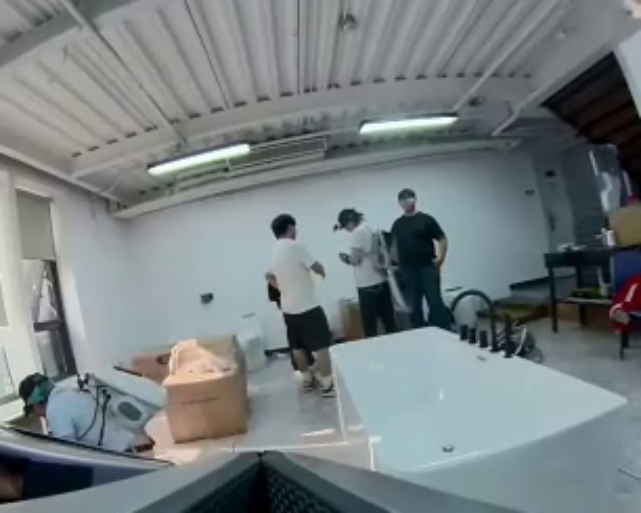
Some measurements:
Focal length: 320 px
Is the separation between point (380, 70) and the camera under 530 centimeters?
Yes.
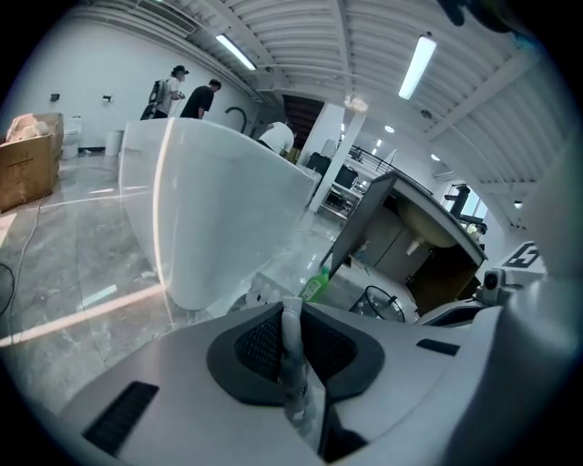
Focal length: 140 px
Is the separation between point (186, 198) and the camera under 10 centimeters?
No.
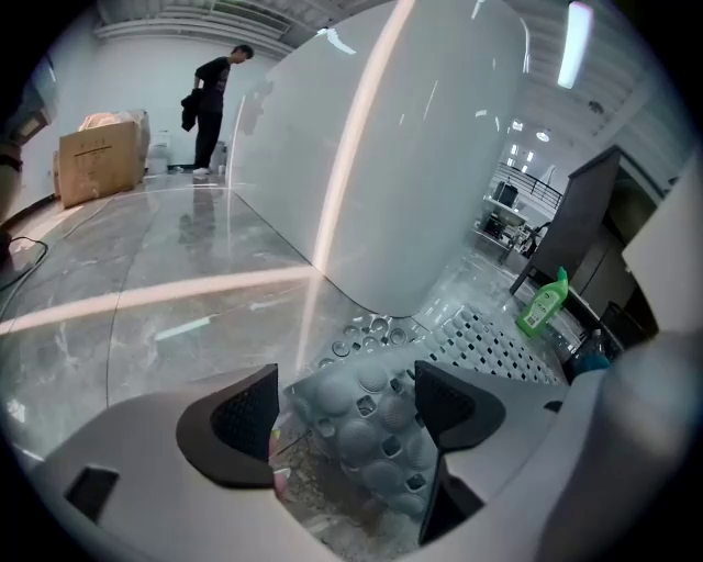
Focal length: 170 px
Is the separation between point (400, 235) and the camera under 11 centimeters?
No.
